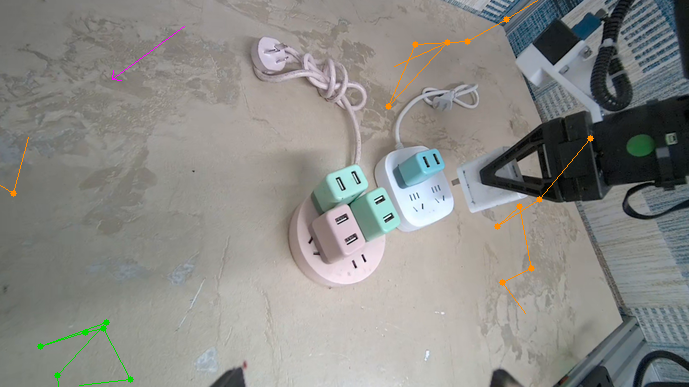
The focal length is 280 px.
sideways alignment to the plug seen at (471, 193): right 12.0 centimeters
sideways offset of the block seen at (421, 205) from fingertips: right 7.1 centimeters
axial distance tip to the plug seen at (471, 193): 22.1 centimeters
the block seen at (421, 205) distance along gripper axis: 24.8 centimeters
